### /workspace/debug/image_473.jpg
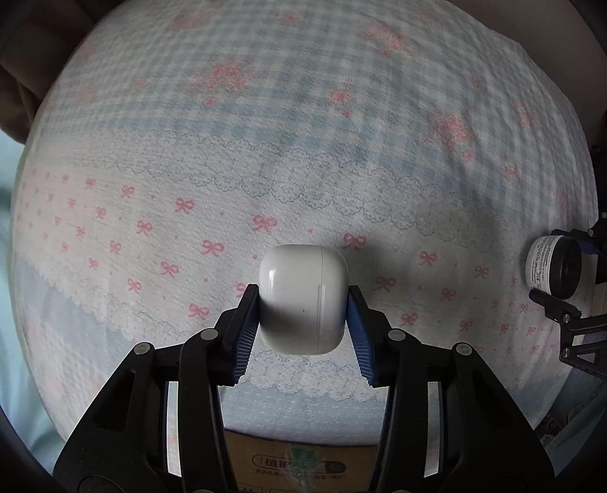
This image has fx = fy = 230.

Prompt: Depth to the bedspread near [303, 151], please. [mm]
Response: 156 mm

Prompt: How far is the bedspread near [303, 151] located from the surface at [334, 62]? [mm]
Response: 89 mm

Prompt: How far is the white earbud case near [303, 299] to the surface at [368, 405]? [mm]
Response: 145 mm

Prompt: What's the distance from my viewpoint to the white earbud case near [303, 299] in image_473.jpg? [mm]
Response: 94 mm

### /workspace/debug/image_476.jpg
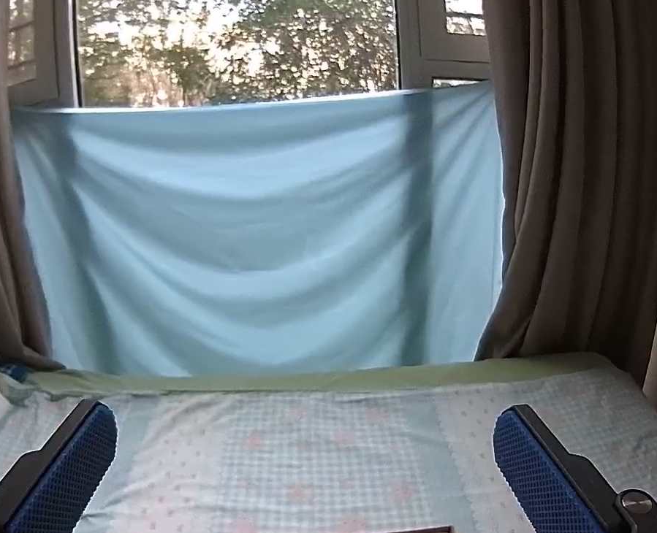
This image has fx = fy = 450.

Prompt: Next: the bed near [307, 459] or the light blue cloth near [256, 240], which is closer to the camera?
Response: The bed

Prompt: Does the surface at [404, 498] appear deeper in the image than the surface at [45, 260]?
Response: No

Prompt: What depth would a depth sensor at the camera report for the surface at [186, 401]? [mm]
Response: 918 mm

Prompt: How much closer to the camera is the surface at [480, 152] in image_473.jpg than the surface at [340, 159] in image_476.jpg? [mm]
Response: 912 mm

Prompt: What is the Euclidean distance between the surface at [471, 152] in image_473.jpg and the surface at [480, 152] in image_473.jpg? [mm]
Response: 12 mm

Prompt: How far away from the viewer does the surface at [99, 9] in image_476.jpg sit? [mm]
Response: 936 mm

